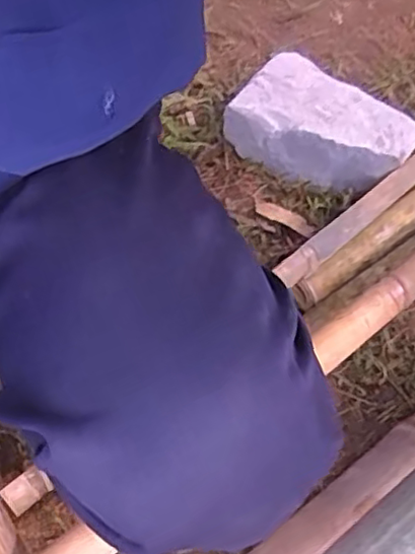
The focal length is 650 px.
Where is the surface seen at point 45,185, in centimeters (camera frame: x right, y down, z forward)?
(-8.0, -4.5, 31.7)

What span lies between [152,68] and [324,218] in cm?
52.2

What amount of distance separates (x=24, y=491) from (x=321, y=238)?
400mm

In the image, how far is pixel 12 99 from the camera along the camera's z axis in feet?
0.863

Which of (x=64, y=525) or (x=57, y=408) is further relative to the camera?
(x=64, y=525)

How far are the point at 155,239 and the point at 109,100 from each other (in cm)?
6.2

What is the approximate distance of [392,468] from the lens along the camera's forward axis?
57.1 cm

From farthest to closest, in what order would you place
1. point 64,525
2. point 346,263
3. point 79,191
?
1. point 346,263
2. point 64,525
3. point 79,191

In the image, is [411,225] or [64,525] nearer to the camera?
[64,525]

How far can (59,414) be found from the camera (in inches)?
10.36

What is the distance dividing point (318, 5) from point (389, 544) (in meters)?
0.814

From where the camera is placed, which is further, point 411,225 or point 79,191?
point 411,225

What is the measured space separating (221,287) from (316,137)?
1.667 ft

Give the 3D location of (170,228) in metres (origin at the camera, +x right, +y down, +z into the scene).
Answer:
(-0.017, -0.021, 0.293)

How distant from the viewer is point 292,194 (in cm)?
80.5

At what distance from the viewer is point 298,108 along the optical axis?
2.478 feet

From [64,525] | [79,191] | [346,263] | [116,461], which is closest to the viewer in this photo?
[116,461]

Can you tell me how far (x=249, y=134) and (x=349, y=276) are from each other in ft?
0.676

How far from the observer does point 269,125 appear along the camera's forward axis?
0.755m

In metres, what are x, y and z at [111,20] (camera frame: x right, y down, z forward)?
(-0.038, -0.101, 0.263)

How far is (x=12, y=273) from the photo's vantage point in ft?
1.034

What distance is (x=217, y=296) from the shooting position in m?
0.273

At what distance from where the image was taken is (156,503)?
0.244m
